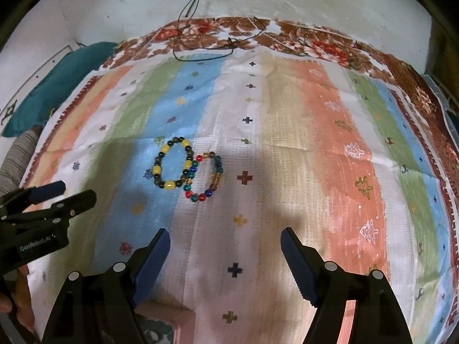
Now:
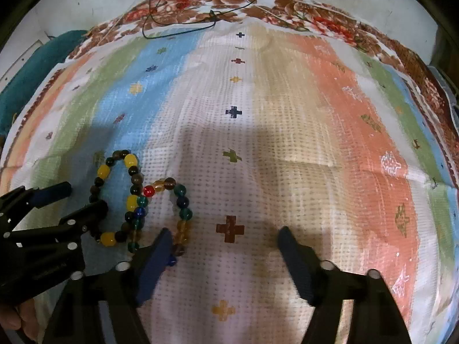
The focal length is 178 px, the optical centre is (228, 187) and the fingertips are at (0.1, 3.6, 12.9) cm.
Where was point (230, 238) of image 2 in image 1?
[244, 182]
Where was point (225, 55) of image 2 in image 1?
[242, 81]
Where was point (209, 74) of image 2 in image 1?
[232, 95]
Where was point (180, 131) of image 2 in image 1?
[216, 129]
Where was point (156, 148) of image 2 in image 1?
[202, 137]
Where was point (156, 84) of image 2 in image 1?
[196, 100]
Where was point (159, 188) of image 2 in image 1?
[205, 156]
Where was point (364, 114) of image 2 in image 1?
[338, 120]
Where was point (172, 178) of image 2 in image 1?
[213, 152]
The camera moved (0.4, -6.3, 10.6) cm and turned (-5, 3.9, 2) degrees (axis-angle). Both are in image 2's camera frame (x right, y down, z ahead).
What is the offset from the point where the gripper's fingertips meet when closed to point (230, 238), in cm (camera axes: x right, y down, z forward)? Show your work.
Same point in image 1: (244, 182)
Lens distortion: small
Without the rotation = (244, 182) rotated by (5, -3.9, -2) degrees = (231, 166)
Disparity in y = 166 − 238 = -72 px
Pixels from centre = 166 − 187 = -21 px
Depth = (focal length × move down − pixels from centre × move ahead) ÷ disparity = (178 × (-6.3) − (-21) × 10.6) ÷ (-72) = (-1121.4 − (-222.6)) ÷ (-72) = -898.8 ÷ (-72) = 12.5 cm
Right of the camera = (x − centre x) × depth ÷ focal length = (230 − 228) × 12.5 ÷ 178 = 0.1 cm
Down from the camera = (y − centre y) × depth ÷ focal length = (238 − 187) × 12.5 ÷ 178 = 3.6 cm
From the fingertips = (right, down, depth) − fingertips = (0.1, 3.6, 12.5) − (0.1, 3.6, 12.9) = (0.0, 0.0, -0.4) cm
If I closed now, would that point be between the fingertips? yes
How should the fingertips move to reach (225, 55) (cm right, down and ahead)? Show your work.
Same point in image 1: (242, 81)
Lens distortion: too large to triangulate
Depth ≈ 21.8 cm
Right of the camera ≈ -0.4 cm
Down from the camera ≈ -20.2 cm
From the fingertips = (right, down, depth) − fingertips = (-0.4, -20.2, 21.8) − (0.1, 3.6, 12.9) = (-0.5, -23.8, 8.9) cm
If I closed now, would that point be between the fingertips? no
